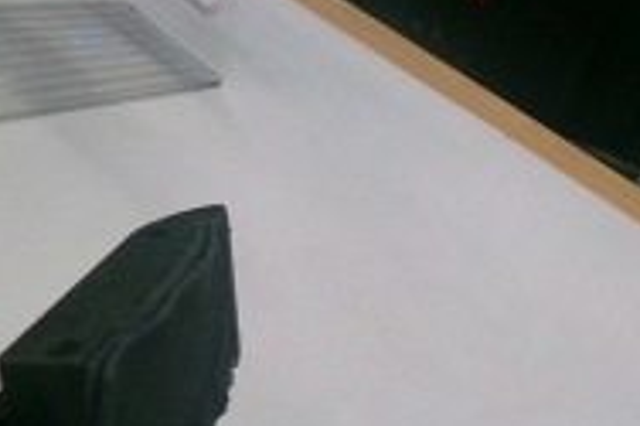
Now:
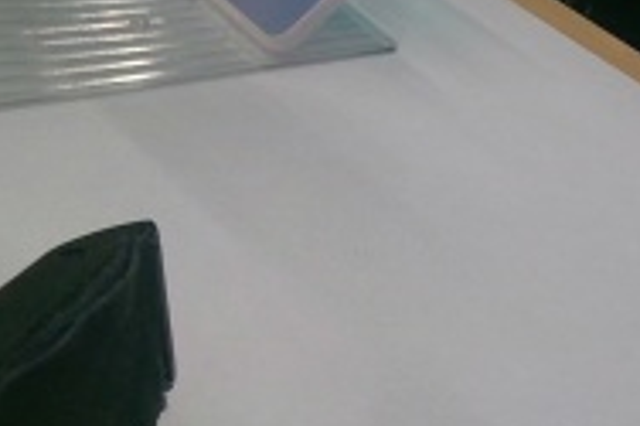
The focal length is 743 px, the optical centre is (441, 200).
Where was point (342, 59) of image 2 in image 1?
[164, 95]
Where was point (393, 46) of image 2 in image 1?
[217, 79]
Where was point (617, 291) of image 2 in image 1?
[445, 318]
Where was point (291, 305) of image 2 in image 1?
hidden
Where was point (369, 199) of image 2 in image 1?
hidden
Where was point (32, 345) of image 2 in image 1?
on the gripper
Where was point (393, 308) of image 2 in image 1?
hidden
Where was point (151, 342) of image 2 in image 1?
on the gripper
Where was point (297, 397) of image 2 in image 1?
out of view
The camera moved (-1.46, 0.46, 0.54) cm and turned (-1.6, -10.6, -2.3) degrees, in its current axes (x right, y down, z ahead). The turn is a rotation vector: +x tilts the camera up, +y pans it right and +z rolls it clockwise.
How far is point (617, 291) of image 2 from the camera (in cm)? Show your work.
Same point in image 1: (445, 318)
Lens distortion: small
Without the rotation = (445, 318) rotated by (1.6, 10.6, 2.3) degrees = (579, 302)
Disparity in x = 579 - 617 = -38 px
Pixels from centre = 579 - 441 = 138 px
Depth = (focal length * move right - pixels from centre * move ahead) / disparity = (743 * (-1.46) - 138 * 0.54) / (-38) = (-1084.78 - 74.52) / (-38) = -1159.3 / (-38) = 30.5 cm
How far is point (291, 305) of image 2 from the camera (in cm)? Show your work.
Same point in image 1: hidden, so can't triangulate
Estimated depth ≈ 24.1 cm
